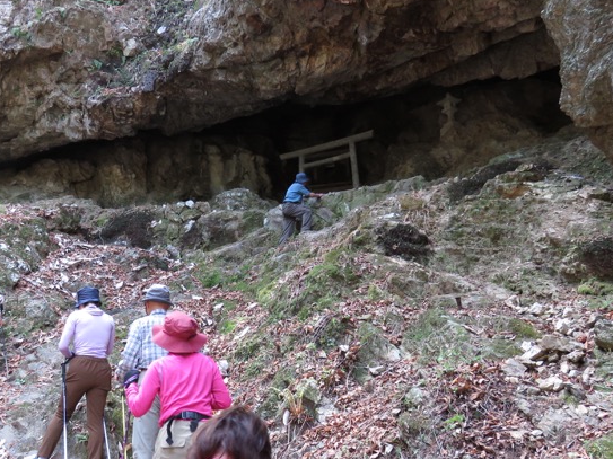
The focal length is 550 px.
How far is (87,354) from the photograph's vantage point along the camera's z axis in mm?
5414

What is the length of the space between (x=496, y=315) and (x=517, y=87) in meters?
10.1

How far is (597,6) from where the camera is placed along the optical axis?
23.0 feet

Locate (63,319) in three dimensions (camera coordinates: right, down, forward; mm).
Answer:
(-3658, 1362, 8089)

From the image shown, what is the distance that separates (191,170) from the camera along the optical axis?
15.8 m

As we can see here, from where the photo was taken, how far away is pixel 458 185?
8906mm

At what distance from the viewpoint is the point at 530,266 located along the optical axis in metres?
6.72

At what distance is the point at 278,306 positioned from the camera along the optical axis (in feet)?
23.6

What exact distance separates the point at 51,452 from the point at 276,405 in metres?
2.32

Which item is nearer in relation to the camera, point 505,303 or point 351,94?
point 505,303

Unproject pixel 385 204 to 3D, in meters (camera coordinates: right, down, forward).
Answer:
(1.29, -0.40, 9.17)

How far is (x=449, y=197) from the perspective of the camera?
8.68 metres

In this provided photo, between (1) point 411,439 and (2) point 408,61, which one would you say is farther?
(2) point 408,61

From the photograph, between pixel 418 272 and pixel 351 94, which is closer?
pixel 418 272

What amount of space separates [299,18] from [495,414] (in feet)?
30.7

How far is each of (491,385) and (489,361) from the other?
1.27 feet

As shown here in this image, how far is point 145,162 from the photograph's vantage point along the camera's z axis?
51.2ft

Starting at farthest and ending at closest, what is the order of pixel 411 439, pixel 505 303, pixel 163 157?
pixel 163 157, pixel 505 303, pixel 411 439

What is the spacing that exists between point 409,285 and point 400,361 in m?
1.39

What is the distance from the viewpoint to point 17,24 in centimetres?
1351

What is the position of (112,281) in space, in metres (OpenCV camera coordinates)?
(-3.41, 0.91, 9.49)

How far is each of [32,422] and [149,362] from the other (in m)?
2.45

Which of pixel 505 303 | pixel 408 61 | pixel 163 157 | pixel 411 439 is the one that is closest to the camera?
pixel 411 439
